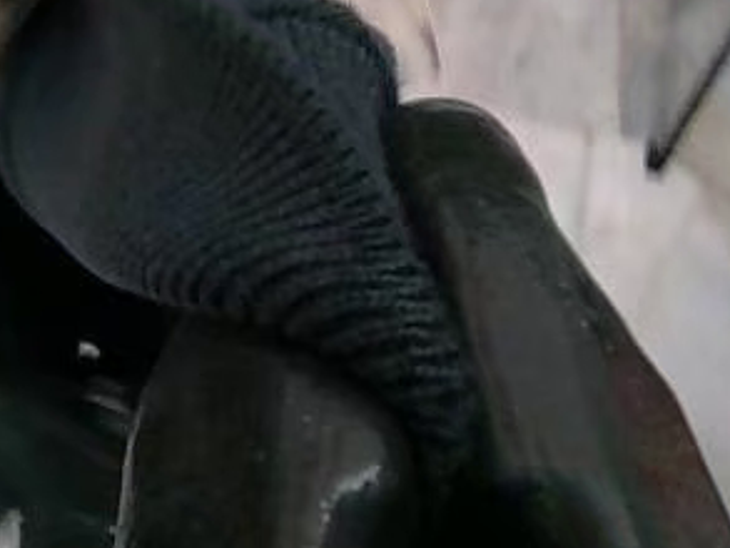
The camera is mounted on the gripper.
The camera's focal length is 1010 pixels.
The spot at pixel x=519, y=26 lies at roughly 4.2 feet from the camera.
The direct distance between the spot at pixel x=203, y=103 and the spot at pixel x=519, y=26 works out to 4.1 feet.
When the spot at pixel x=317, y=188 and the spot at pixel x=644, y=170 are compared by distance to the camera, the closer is the spot at pixel x=317, y=188.
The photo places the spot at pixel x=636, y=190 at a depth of 4.0 feet.
